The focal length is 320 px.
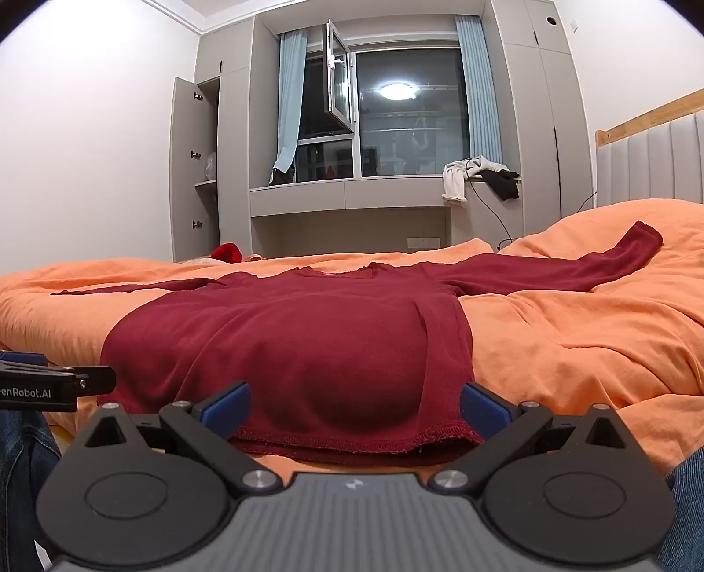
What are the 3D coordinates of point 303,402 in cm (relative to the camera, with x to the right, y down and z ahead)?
(-4.3, 8.3, 26.2)

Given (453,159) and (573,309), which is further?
(453,159)

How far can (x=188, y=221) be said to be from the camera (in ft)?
7.88

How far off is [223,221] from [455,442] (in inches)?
100.78

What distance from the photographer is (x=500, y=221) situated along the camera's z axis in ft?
6.46

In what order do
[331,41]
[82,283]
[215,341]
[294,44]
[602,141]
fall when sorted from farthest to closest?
[294,44] → [331,41] → [602,141] → [82,283] → [215,341]

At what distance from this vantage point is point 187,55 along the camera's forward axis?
1.97 m

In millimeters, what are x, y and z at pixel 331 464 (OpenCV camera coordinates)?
(-20, 134, 246)

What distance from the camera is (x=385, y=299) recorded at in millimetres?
390

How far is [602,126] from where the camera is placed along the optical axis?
4.824 ft

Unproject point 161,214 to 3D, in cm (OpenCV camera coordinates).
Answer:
(-148.8, -68.6, 211.3)

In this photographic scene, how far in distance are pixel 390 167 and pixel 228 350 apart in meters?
2.98

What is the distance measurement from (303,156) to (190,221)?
1246 millimetres

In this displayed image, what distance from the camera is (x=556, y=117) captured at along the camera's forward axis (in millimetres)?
1678

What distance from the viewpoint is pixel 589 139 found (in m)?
1.65

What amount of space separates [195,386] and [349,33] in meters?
3.44

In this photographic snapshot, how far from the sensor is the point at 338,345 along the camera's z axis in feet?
0.93

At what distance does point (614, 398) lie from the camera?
0.21m

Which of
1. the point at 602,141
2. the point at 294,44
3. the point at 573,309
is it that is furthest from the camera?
the point at 294,44

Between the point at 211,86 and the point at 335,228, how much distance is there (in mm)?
1848

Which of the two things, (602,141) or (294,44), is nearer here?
(602,141)

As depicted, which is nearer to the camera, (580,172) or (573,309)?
(573,309)

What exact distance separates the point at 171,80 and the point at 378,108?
6.418 ft
